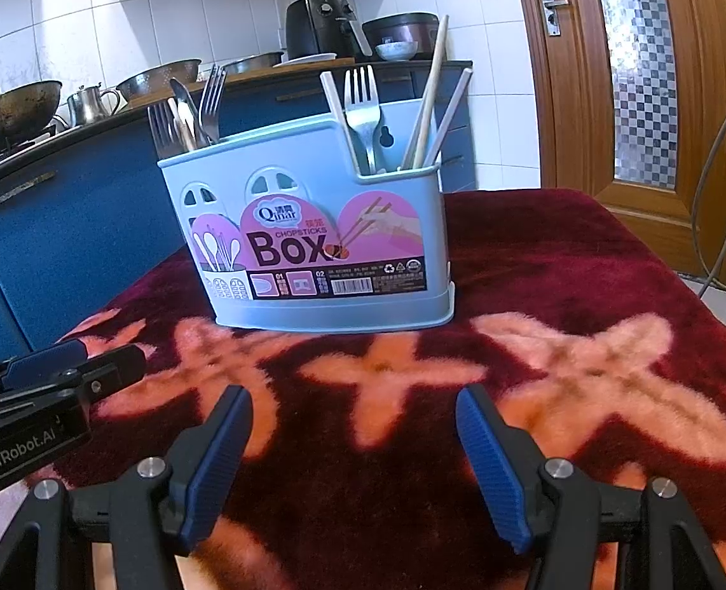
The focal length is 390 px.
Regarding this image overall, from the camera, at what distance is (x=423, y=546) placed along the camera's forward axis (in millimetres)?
121

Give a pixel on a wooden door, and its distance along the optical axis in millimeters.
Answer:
(624, 22), 867 millimeters

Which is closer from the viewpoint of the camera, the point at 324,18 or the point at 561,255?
the point at 561,255

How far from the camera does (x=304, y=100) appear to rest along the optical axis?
2.777 feet

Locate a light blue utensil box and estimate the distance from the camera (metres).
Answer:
[317, 233], 0.234 metres

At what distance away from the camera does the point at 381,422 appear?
18.0 centimetres

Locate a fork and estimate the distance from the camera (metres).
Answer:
[361,103], 0.249 metres

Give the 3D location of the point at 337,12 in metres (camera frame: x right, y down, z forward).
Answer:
(-0.076, -0.928, 1.038)

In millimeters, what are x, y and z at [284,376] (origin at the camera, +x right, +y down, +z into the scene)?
(-46, 48, 225)

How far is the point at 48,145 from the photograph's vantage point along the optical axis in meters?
0.45

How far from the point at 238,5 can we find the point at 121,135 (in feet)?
3.10

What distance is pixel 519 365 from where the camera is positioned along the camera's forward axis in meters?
0.20

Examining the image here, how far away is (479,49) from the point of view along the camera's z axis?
128.6 centimetres

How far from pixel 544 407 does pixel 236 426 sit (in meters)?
0.14

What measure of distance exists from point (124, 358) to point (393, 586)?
15.1cm

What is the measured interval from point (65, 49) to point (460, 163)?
1478 millimetres

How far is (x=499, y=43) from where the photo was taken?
1.22 m

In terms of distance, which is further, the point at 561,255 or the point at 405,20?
the point at 405,20

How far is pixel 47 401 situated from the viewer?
9.3 centimetres
